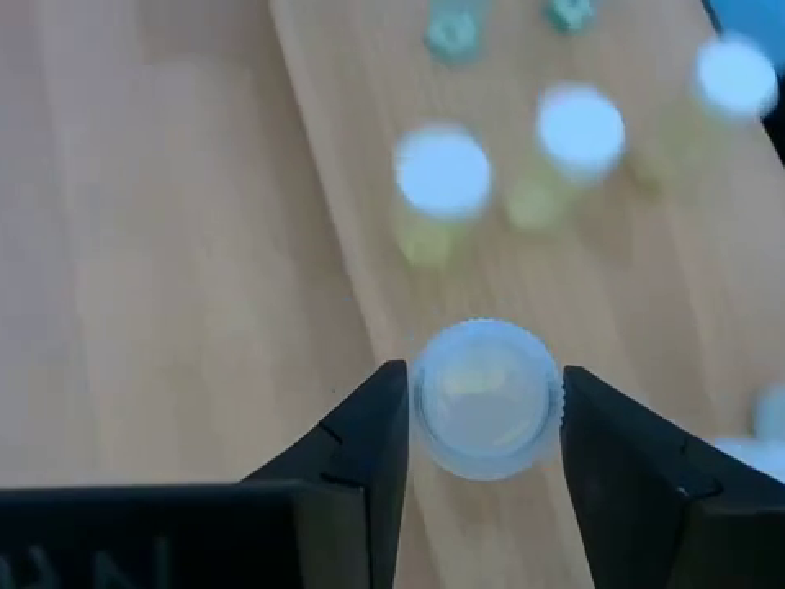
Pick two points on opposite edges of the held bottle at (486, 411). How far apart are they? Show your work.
Physical size ≈ 3.1 cm
Edges: (486, 319), (486, 480)
Size in pixels = 480 − 319 = 161 px
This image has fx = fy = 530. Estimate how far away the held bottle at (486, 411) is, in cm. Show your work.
Depth = focal length × physical size / size in pixels = 530 × 3.1 / 161 = 10.2 cm
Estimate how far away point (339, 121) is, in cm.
21.9
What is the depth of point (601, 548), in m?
0.080
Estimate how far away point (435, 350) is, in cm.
10.4
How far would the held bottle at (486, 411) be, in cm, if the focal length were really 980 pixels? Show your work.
Depth = focal length × physical size / size in pixels = 980 × 3.1 / 161 = 18.9 cm
